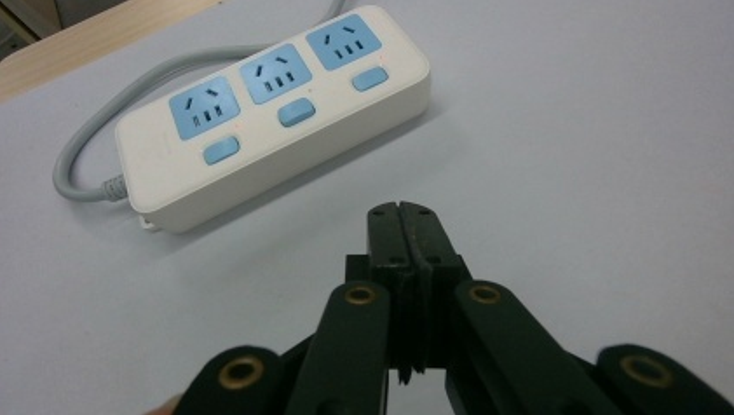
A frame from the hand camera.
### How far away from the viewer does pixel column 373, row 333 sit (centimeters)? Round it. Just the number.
6

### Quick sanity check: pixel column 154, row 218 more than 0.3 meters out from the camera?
Nope

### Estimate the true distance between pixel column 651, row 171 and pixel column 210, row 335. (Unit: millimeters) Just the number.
231

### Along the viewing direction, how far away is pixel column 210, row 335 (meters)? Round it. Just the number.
0.18

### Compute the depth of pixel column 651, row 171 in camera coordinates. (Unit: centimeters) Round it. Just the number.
19

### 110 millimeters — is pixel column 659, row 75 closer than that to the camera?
Nope

